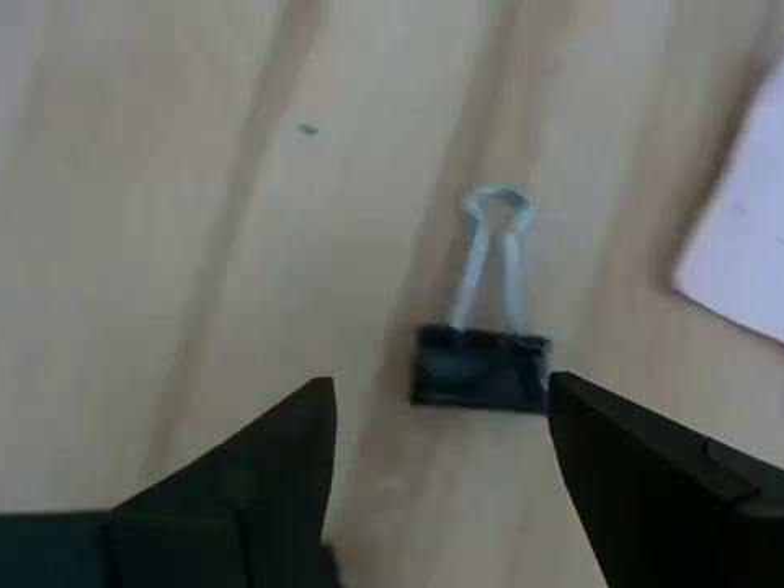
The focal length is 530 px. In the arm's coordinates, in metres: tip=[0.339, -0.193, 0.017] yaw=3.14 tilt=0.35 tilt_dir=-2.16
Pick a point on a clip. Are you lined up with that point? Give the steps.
Clip: at (479, 363)
Where the gripper would land: (417, 376)
Gap right in the picture ~ 0.015 m
Gap up in the picture ~ 0.002 m
Picture right, in the arm's axes = (cos(yaw), sin(yaw)) = (cos(3.14), sin(3.14)) = (-1.000, 0.002)
Picture up, in the arm's axes = (-sin(yaw), cos(yaw)) = (-0.002, -1.000)
Move = gap right * picture right + gap up * picture up = 0.015 * (-1.000, 0.002) + 0.002 * (-0.002, -1.000) = (-0.015, -0.002) m
Goal = tip + move = (0.339, -0.193) + (-0.015, -0.002) = (0.324, -0.195) m
Length of the move = sqrt((-0.015)**2 + (-0.002)**2) = 0.015 m
Lined up (within 0.02 m)? 0.015 < 0.02, so yes
